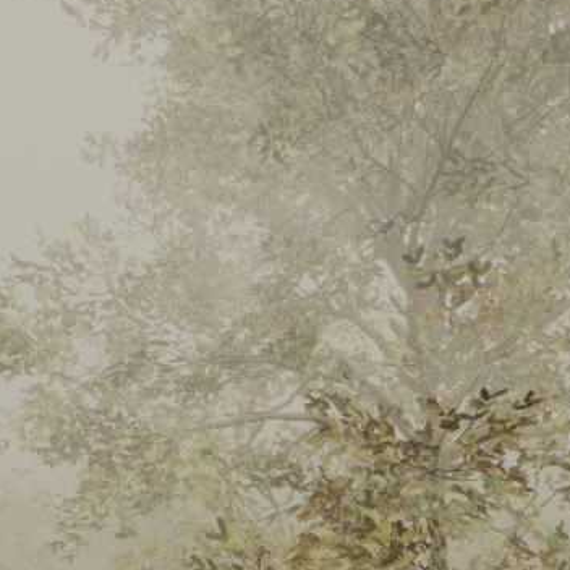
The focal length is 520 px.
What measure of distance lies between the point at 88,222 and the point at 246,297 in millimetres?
3199

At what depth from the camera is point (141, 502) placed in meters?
7.71

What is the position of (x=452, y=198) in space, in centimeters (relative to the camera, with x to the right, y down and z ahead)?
(266, -131, 804)

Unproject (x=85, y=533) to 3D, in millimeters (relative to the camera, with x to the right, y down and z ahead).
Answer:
(-7246, 9324, 19537)

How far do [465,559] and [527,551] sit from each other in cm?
1424

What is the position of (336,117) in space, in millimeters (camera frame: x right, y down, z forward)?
(592, -1687, 5698)

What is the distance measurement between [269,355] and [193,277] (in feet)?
13.1

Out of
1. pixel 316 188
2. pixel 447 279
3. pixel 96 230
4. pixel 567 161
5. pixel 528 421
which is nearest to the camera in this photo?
pixel 528 421

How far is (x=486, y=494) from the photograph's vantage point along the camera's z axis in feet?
15.3

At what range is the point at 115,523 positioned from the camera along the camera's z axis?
1803 cm

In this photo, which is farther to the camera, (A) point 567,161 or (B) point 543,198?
(B) point 543,198

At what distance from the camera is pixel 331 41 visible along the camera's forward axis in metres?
4.49

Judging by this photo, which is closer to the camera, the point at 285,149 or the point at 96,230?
the point at 285,149

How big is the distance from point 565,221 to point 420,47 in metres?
4.06

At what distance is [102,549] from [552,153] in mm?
19649

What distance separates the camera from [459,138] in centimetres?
511

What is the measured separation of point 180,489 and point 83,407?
2316 mm

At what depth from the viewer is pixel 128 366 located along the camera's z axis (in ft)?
23.2

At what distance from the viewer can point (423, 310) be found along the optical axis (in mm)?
8205

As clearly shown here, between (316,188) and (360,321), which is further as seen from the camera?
(316,188)

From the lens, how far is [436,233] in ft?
26.1

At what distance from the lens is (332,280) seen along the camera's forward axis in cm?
806

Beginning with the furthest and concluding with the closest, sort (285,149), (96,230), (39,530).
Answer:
(39,530)
(96,230)
(285,149)
